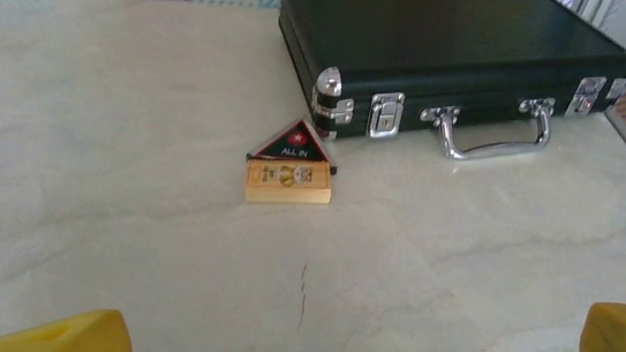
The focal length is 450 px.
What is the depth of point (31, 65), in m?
0.417
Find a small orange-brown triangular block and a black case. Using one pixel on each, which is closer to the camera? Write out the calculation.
Small orange-brown triangular block: at (288, 165), depth ≈ 33.1 cm
Black case: at (445, 45), depth ≈ 38.6 cm
Comparison: 33.1 < 38.6
Closer: small orange-brown triangular block
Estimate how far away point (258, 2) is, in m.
0.583
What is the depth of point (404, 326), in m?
0.263
